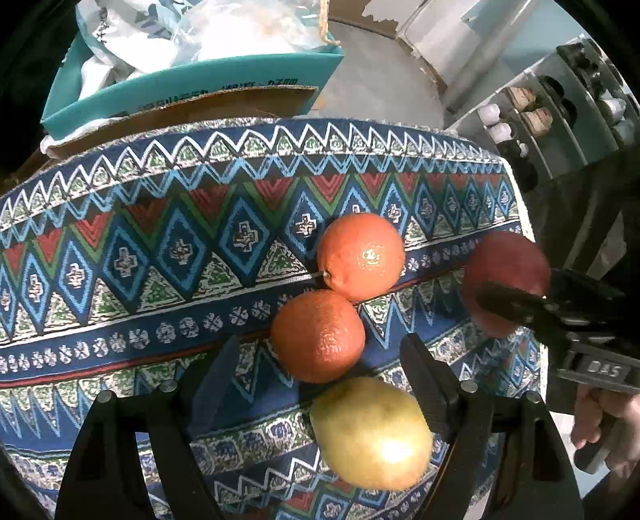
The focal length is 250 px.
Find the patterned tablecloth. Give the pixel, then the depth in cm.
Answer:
(138, 239), 10.5 cm

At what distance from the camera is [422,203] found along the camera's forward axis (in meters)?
0.187

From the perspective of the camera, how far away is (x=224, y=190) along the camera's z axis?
122 mm

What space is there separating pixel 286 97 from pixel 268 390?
30.9cm

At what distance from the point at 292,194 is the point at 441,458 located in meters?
0.254

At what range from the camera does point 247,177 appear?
0.413 ft

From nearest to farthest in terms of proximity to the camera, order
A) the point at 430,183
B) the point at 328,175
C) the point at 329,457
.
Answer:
1. the point at 329,457
2. the point at 328,175
3. the point at 430,183

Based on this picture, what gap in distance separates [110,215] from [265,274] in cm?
9.7

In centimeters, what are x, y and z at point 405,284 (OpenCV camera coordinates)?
(6.3, 1.8, 17.5)

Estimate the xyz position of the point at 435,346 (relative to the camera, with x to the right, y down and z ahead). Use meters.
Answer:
(0.094, 0.069, 0.177)

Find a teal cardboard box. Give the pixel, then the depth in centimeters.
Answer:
(191, 93), 18.7 centimeters

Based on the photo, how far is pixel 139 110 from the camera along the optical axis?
166mm

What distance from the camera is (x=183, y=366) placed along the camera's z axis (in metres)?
0.111

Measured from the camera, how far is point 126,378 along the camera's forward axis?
9.3 centimetres

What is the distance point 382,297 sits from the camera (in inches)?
6.55

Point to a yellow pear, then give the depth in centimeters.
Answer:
(371, 433), 8.8 centimeters

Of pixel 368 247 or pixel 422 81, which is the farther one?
pixel 422 81

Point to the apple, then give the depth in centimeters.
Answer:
(506,275), 11.7 centimeters

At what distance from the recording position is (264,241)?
136mm

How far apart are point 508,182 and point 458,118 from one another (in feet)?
2.756

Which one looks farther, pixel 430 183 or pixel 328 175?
pixel 430 183
